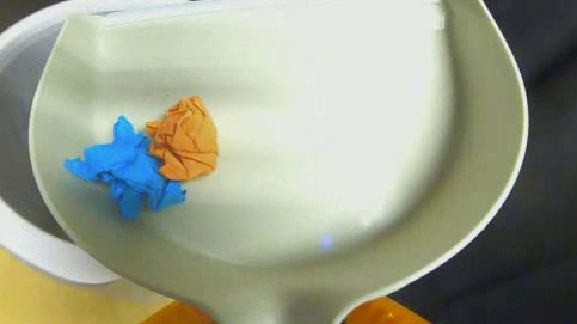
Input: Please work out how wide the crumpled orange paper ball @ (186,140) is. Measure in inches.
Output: Something like 1.2 in.
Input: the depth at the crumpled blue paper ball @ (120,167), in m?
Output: 0.151 m, roughly.
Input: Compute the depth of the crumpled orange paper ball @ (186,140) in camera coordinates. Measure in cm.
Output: About 15.9 cm.
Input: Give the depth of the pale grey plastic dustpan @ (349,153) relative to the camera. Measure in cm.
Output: Looks like 15.5 cm.
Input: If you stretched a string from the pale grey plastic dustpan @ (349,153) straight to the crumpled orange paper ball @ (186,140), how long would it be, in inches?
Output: The distance is about 2.7 in.
